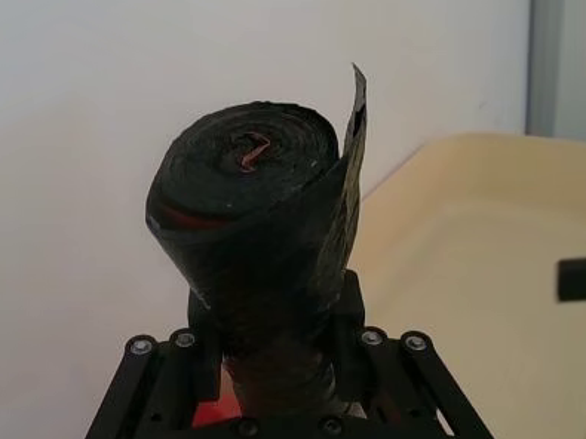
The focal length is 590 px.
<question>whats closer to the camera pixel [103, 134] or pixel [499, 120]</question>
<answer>pixel [103, 134]</answer>
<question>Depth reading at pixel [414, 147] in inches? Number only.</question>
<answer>24.0</answer>
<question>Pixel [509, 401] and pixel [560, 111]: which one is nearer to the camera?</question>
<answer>pixel [509, 401]</answer>
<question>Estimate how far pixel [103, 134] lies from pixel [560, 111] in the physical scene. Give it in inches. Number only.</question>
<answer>29.0</answer>
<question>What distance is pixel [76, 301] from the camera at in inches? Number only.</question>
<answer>12.3</answer>
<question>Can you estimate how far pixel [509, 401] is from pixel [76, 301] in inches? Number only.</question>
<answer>12.2</answer>
